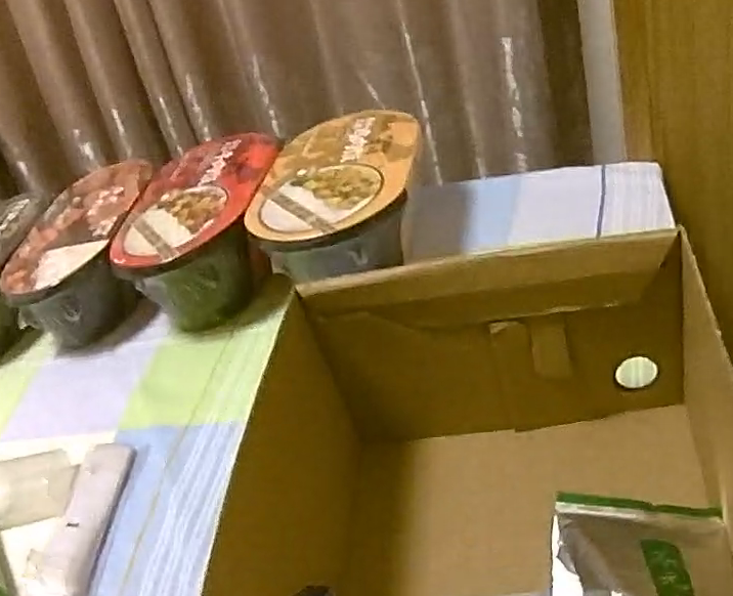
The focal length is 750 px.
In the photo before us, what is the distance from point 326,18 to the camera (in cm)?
152.5

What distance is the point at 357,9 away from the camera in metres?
1.484

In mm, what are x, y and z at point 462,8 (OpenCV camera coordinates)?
(163, -570, 1434)

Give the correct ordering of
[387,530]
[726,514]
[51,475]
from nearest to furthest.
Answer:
[726,514] < [387,530] < [51,475]

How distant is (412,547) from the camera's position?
16.43 inches

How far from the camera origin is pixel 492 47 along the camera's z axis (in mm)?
1472

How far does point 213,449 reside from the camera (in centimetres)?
53.4

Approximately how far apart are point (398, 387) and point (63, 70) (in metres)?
1.435

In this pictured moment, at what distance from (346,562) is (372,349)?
121 millimetres

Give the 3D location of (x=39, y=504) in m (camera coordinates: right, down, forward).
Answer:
(-0.251, 0.141, 0.527)

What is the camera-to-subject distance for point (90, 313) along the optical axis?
0.664m

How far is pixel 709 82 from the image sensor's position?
61.5cm

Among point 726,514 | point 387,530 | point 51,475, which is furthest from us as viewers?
point 51,475

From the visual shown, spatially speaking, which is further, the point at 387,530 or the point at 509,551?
the point at 387,530

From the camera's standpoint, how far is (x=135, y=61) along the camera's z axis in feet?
5.102

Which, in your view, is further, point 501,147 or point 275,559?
point 501,147

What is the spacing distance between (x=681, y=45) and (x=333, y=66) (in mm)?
1079

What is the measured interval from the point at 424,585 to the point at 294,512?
0.087 m

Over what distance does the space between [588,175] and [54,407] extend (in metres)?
0.517

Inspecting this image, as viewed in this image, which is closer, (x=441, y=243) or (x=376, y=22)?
(x=441, y=243)

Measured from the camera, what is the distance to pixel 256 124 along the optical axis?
1.635 meters

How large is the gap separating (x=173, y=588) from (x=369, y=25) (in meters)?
1.281

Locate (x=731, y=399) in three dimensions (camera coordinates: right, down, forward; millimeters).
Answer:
(145, 39, 282)
